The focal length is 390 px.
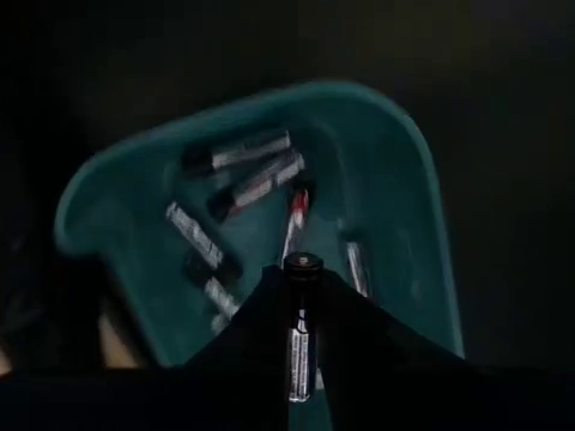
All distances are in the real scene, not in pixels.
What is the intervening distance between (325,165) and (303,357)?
8.6 centimetres

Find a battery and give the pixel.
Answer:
[300,322]

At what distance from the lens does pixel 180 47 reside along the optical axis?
5.78 inches

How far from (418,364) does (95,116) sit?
5.90 inches

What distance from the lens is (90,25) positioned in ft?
0.463

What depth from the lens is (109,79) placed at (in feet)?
0.488

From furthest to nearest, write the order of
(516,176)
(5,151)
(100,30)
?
1. (516,176)
2. (100,30)
3. (5,151)

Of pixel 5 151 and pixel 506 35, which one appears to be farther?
pixel 506 35

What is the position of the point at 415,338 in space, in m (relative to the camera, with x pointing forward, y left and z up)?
(0.068, -0.022, -0.021)

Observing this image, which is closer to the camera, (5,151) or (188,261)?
(5,151)

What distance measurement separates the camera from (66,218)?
0.116m

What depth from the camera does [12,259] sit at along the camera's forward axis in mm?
113

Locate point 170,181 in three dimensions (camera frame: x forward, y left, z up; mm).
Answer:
(151, 46, 14)

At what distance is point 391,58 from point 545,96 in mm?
68

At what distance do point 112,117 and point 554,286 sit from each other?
0.224 metres

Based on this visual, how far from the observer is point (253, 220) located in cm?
16.5

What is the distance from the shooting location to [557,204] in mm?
185

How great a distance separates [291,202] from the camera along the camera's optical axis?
0.163m
